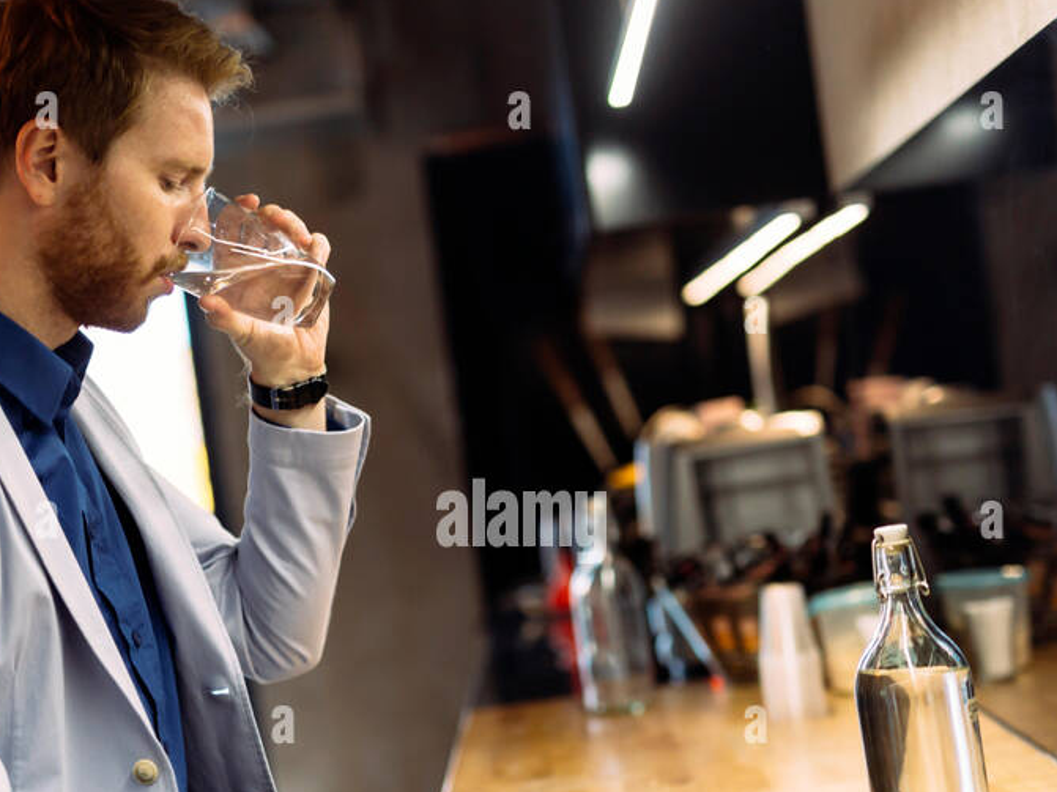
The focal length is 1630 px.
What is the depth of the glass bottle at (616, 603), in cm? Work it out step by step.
Edges: (597, 492), (619, 714)
Actual size ~ 36.0 cm
Size in pixels = sqrt((619 - 597)**2 + (714 - 492)**2) = 223 px
Distance = focal length * actual size / size in pixels = 1630 * 36.0 / 223 = 263.1 cm
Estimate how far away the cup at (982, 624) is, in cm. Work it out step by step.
Edges: (985, 568), (985, 683)
Actual size ~ 16.2 cm
Size in pixels = 683 - 568 = 115 px
Distance = focal length * actual size / size in pixels = 1630 * 16.2 / 115 = 229.6 cm
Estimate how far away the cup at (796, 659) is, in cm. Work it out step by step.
Edges: (778, 582), (797, 719)
Actual size ~ 19.3 cm
Size in pixels = sqrt((797 - 778)**2 + (719 - 582)**2) = 138 px
Distance = focal length * actual size / size in pixels = 1630 * 19.3 / 138 = 228.0 cm
